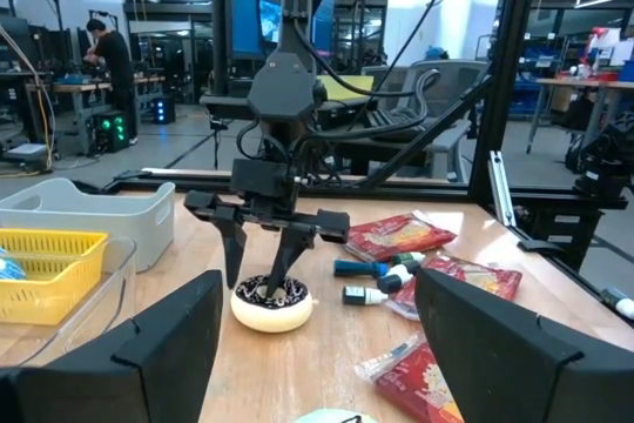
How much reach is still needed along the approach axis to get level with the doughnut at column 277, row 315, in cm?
around 21.6 cm
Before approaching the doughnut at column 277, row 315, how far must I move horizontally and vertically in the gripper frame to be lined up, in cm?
1.6 cm to the left; 16.1 cm down
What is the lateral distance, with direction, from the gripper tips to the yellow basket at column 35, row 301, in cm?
24.8 cm to the left
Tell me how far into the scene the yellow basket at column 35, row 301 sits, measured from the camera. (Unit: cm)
around 36.2 cm
